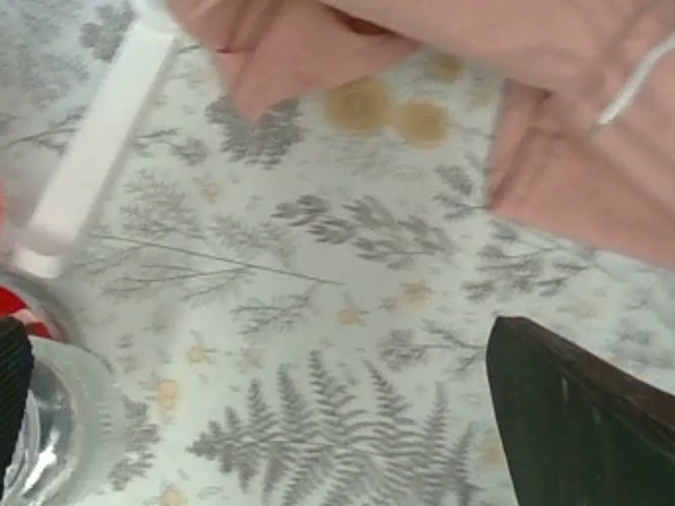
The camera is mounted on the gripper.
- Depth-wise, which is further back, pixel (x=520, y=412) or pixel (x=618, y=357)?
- pixel (x=618, y=357)
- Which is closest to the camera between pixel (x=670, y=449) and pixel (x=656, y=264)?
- pixel (x=670, y=449)
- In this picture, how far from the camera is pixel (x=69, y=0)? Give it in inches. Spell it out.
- twenty inches
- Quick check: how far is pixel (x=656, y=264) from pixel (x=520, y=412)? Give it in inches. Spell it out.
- fifteen inches
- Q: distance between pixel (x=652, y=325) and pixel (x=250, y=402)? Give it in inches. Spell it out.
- nine inches
